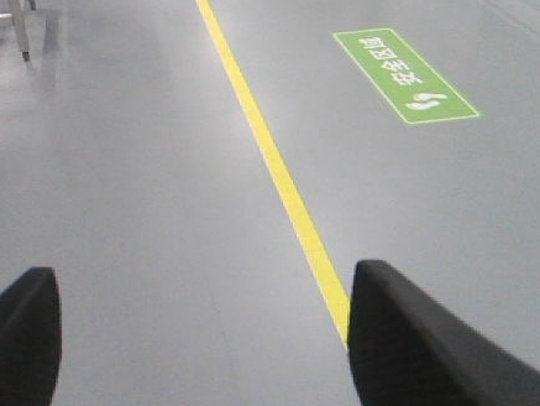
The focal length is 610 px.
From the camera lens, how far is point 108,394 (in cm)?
123.9

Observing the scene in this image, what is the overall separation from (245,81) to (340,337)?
1.19 metres

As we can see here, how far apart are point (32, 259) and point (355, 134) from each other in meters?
1.07

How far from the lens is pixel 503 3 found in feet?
9.56

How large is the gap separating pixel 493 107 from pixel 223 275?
3.949ft

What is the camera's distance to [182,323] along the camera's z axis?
1.38 metres

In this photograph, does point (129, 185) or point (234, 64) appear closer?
point (129, 185)

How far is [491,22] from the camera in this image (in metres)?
2.74

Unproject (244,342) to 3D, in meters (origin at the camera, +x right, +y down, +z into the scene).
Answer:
(-0.057, 0.298, 1.351)

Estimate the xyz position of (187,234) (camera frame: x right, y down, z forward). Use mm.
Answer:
(-217, 84, 1608)

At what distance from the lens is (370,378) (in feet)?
0.38

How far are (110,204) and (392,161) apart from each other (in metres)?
0.85

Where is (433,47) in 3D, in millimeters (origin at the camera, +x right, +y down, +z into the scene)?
(659, -632, 2529)

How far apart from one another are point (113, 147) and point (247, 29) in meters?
1.03

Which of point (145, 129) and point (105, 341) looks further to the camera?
point (145, 129)

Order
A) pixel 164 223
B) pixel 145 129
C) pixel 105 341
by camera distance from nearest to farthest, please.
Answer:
1. pixel 105 341
2. pixel 164 223
3. pixel 145 129

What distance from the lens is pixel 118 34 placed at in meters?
2.58

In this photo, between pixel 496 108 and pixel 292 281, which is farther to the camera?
pixel 496 108

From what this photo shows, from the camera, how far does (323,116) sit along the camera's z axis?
6.859ft

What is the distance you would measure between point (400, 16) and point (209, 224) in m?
1.63

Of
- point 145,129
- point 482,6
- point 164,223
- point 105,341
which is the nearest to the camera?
point 105,341

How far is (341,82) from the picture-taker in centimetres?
227.9

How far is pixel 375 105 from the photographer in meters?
2.15
